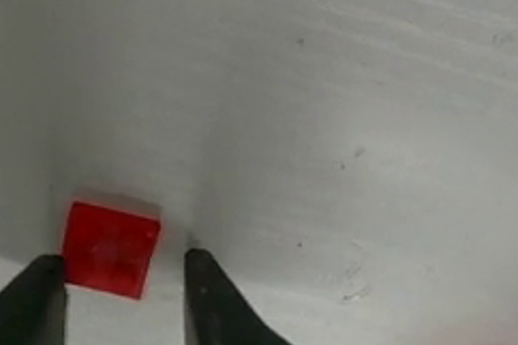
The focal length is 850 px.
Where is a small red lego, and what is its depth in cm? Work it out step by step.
Location: (110, 245)
Opposite edges: (64, 238), (149, 260)
Size in pixels = √((149 - 64)² + (260 - 238)²) = 88 px
Real size ≈ 1.5 cm
Distance = focal length × real size / size in pixels = 850 × 1.5 / 88 = 14.5 cm
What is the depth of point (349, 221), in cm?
14.2
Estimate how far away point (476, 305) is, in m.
0.148
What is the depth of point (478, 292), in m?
0.146
